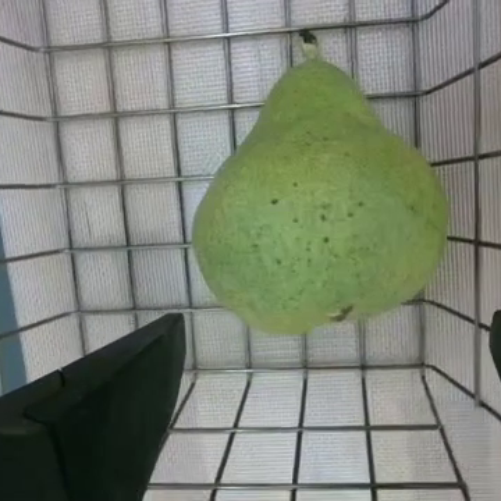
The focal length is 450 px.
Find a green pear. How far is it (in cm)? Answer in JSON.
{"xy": [317, 206], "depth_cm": 11.3}
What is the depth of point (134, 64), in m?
0.19
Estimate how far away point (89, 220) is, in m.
0.20
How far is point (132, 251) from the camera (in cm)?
20.0
